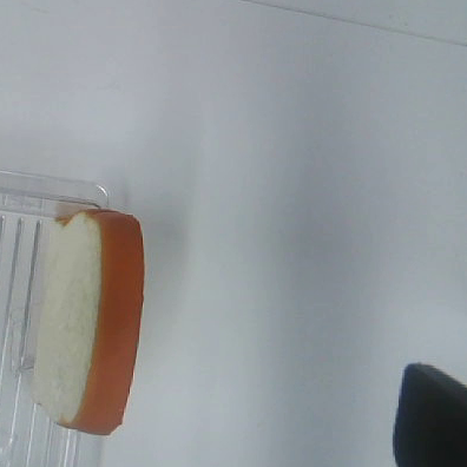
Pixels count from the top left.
What is the depth gap between the gripper fingertips and the orange-brown crust located at column 123, row 256, along the approach direction only in metres? Just the number.
0.124
In which direction and by how much should the end effector translate sideways to align with the orange-brown crust located at column 123, row 256 in metres?
left by 0.022
